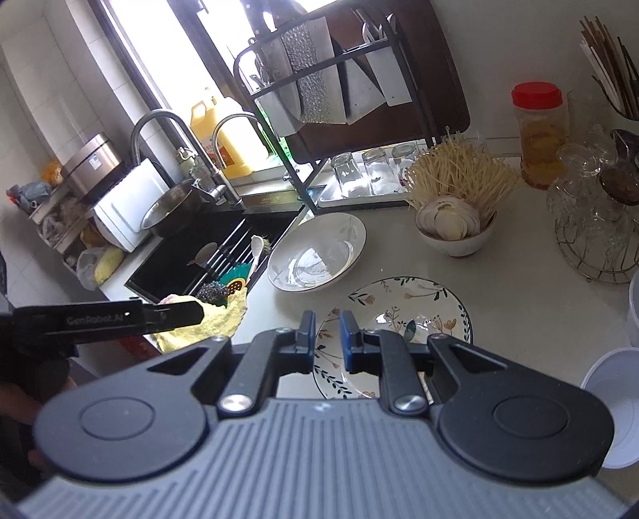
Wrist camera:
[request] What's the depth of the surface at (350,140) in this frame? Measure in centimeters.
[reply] Its depth is about 58.0 cm.
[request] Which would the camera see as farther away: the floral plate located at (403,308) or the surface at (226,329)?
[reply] The surface at (226,329) is deeper.
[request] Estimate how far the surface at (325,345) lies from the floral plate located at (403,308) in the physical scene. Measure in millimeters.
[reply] About 111 mm, straight-line.
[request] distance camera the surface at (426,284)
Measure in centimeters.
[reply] I'd estimate 34.4 cm.
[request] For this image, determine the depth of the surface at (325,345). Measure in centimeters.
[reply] I'd say 36.2 cm.
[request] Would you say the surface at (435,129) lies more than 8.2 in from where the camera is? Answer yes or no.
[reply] Yes.
